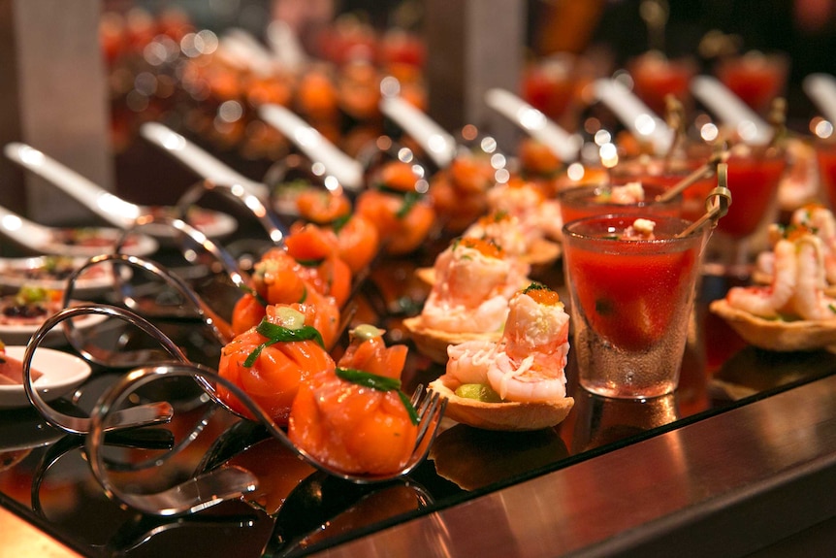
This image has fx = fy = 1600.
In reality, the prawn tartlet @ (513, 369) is 5 cm wide.
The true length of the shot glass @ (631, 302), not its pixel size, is 7 cm.
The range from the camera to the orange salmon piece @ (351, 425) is 51 cm.
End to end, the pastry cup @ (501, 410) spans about 5 cm.
